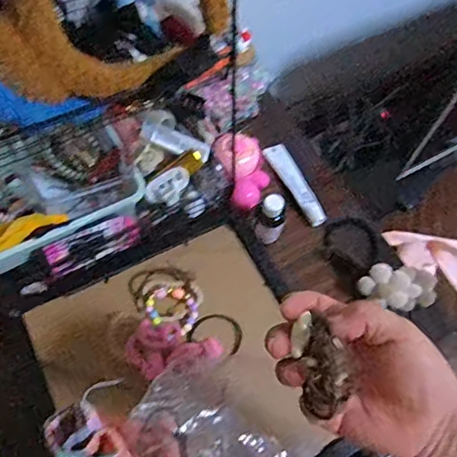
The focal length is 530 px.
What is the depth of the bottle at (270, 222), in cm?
56.2
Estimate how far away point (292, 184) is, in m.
0.632
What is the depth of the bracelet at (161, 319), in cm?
53.0
